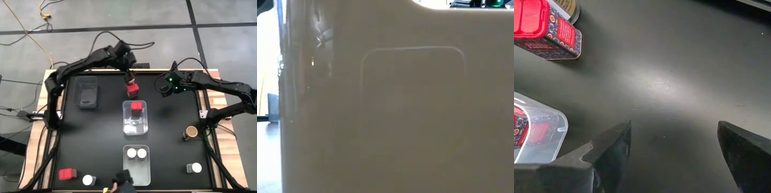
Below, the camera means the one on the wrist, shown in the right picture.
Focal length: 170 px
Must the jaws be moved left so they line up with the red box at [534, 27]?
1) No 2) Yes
2
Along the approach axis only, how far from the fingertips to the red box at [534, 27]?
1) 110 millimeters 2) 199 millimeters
1
